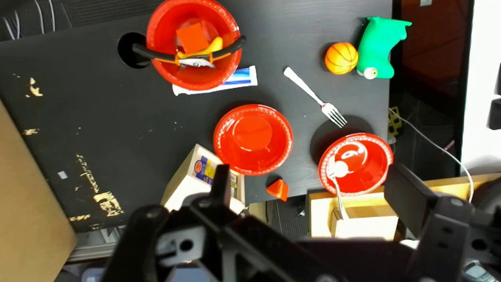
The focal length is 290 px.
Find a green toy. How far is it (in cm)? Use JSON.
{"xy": [385, 32], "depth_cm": 54.2}
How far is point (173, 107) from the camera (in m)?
0.65
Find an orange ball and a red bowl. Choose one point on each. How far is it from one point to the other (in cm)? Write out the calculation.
Orange ball: at (341, 56), depth ~ 55.6 cm
Red bowl: at (253, 133), depth ~ 68.4 cm
Offset across the image ~ 22.6 cm
Depth offset = 68.4 - 55.6 = 12.8 cm
Total distance = sqrt(offset across the image**2 + depth offset**2) = sqrt(22.6**2 + 12.8**2) = 26.0 cm
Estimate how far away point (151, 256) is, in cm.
8.6
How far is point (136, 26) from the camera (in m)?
0.57
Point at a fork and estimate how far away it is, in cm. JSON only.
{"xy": [329, 110], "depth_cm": 66.7}
